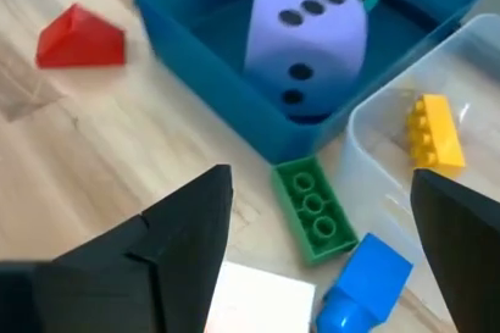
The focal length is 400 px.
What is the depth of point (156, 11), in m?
0.275
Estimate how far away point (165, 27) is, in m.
0.277
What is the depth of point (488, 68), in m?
0.382
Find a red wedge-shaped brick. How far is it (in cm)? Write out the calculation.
Position in the image: (79, 37)
Opposite edges: (79, 4), (79, 67)
Size in the image = 67 - 4 = 63 px
Physical size ≈ 4.8 cm
Depth = focal length · physical size / size in the image = 400 · 4.8 / 63 = 30.5 cm
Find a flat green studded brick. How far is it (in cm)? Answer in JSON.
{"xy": [312, 209], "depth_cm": 25.7}
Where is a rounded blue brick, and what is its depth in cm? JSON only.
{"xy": [366, 281], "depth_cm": 21.6}
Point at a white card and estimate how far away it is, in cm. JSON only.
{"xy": [253, 303], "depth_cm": 21.3}
